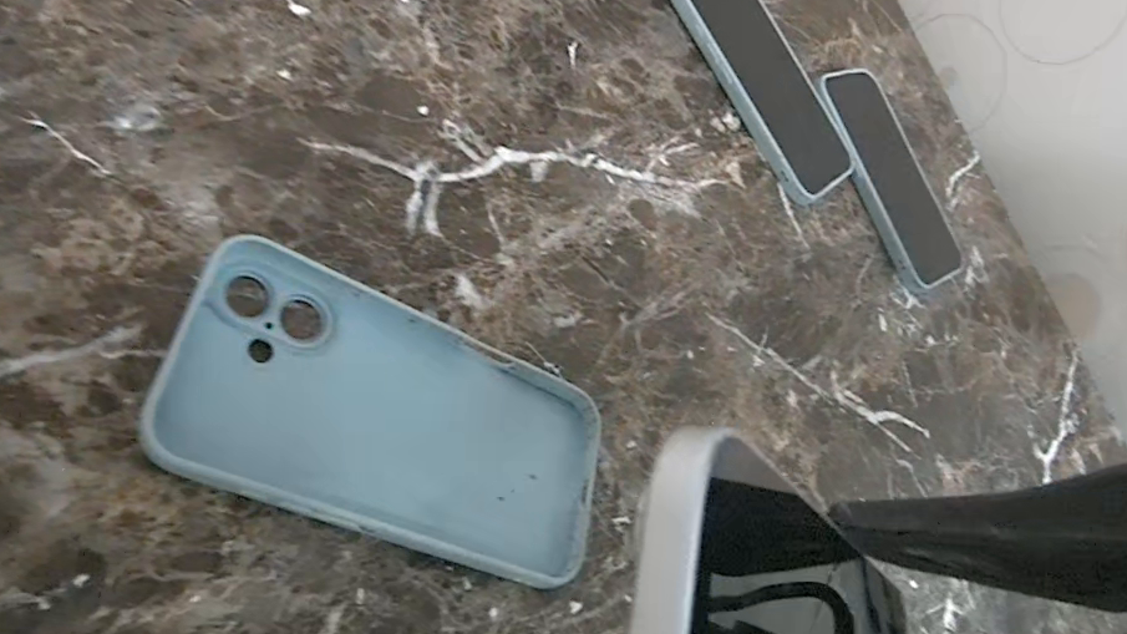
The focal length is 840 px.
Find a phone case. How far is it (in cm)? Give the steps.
Pixel: (377, 427)
Edges: (173, 340), (591, 480)
Size in the image = √((591 − 173)² + (480 − 340)²) = 441 px
Real size ≈ 15.1 cm
Distance = focal length × real size ÷ size in the image = 840 × 15.1 ÷ 441 = 28.8 cm
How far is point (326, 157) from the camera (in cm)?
31.1
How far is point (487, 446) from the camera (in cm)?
30.9
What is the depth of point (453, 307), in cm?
32.4
